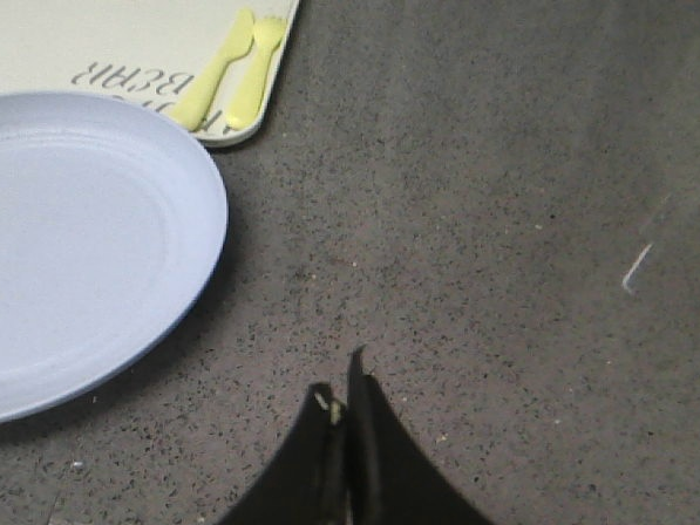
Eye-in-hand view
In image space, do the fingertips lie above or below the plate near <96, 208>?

below

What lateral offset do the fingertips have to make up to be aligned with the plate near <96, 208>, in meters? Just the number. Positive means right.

-0.145

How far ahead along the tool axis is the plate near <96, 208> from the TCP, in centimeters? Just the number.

23.6

